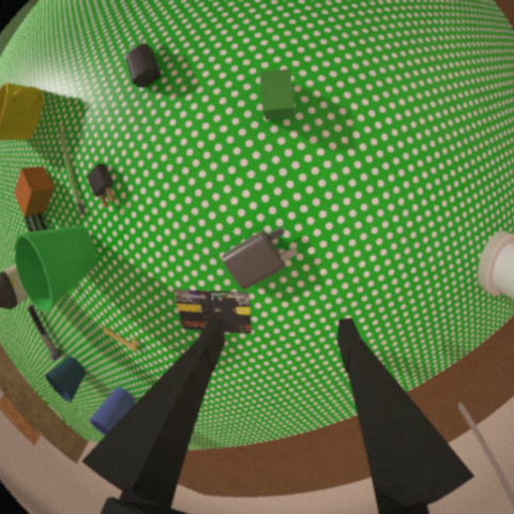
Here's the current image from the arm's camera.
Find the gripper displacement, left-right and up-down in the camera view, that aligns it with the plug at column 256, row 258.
Left: 2.2 cm, then up: 3.4 cm
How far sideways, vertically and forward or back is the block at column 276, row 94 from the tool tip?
Left: 0.4 cm, then up: 17.1 cm, then forward: 5.0 cm
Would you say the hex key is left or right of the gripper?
Left
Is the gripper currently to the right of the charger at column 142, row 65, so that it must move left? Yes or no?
Yes
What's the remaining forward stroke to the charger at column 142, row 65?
4.7 cm
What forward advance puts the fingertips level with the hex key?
7.6 cm
